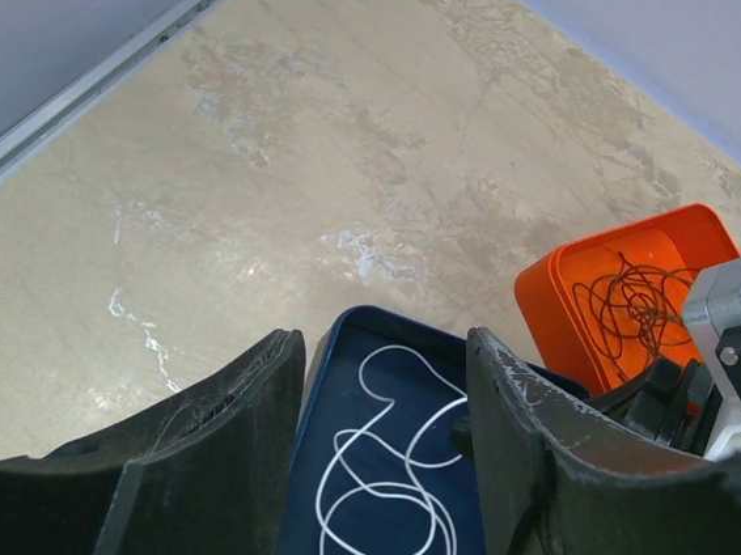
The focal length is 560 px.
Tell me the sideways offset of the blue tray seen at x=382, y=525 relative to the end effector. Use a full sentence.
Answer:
With respect to the gripper tips, the lateral displacement of the blue tray seen at x=382, y=525 is 1.1 centimetres left.
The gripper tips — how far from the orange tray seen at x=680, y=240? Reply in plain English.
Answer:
Straight-line range from the fingertips to the orange tray seen at x=680, y=240: 44.6 centimetres.
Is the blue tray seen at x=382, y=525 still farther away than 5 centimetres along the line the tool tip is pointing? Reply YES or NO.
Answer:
NO.
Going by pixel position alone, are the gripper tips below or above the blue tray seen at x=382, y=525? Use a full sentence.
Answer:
The gripper tips appear above the blue tray seen at x=382, y=525 in the image.
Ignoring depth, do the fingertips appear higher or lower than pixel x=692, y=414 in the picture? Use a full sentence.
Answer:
The fingertips are higher in the picture.
